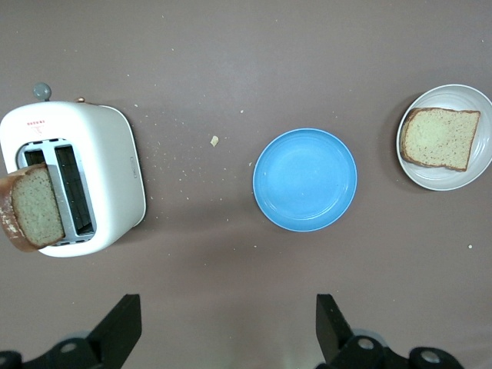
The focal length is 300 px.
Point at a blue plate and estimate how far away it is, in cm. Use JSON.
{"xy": [304, 176], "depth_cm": 57.8}
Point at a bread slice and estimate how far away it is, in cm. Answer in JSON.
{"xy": [29, 214], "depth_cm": 36.8}
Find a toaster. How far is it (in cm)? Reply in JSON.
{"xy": [84, 142], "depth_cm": 40.4}
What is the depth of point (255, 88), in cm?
55.0
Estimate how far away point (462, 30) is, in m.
0.541
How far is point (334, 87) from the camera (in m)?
0.554
